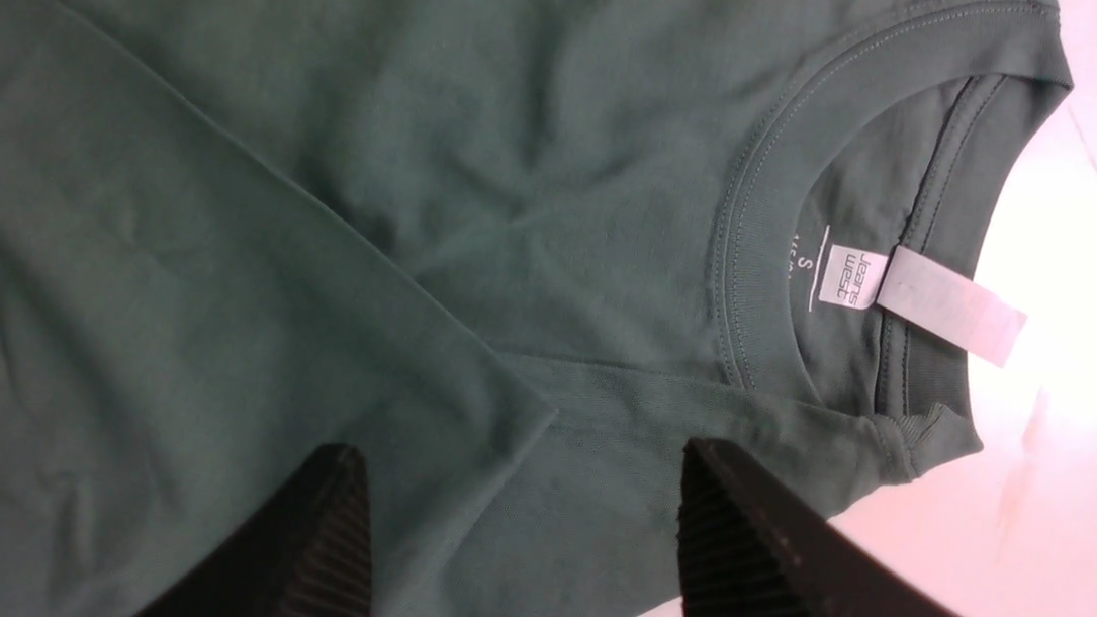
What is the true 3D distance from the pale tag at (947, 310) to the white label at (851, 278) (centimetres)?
about 3 centimetres
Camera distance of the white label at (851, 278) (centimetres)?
about 32 centimetres
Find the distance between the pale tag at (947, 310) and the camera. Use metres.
about 0.31 metres
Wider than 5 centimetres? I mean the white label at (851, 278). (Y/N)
N
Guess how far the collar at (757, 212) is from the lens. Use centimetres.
about 31 centimetres
